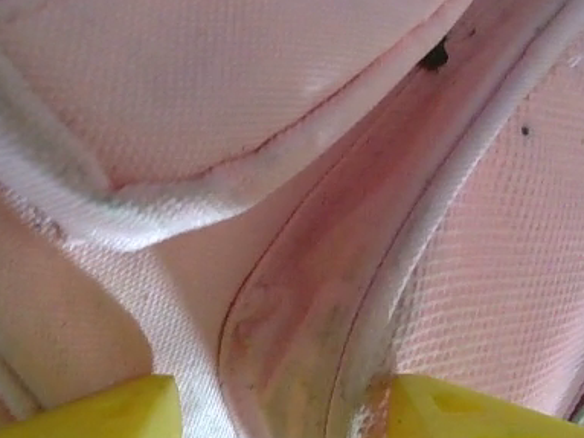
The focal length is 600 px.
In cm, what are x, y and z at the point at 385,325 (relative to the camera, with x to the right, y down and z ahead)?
(1.4, 1.5, 8.9)

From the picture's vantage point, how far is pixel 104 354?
0.082 meters

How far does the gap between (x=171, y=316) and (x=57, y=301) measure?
18 mm

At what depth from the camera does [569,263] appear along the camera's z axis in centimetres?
12.0

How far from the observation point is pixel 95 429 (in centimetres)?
7.5

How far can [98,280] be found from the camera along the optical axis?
0.256ft

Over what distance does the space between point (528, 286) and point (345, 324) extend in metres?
0.042

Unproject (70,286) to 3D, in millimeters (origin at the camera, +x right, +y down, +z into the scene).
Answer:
(-28, 8, 76)

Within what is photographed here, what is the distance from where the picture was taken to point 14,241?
0.232ft

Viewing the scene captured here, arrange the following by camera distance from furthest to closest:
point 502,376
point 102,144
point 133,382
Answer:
point 502,376 > point 133,382 > point 102,144

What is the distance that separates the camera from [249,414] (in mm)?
102

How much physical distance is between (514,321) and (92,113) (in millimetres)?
84

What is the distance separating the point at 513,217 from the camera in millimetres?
107

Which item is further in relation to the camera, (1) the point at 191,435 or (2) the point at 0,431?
(1) the point at 191,435

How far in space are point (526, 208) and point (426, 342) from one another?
0.034 meters

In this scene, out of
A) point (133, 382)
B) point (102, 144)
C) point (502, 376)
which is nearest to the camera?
point (102, 144)

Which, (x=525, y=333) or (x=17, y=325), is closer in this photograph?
(x=17, y=325)

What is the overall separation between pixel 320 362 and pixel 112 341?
0.102ft

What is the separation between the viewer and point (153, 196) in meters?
0.067

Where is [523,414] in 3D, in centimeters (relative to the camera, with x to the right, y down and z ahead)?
(2.9, 2.5, 7.8)

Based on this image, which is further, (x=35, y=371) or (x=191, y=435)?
(x=191, y=435)

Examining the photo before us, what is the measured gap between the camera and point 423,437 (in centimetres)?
7.6

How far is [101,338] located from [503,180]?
0.070 metres
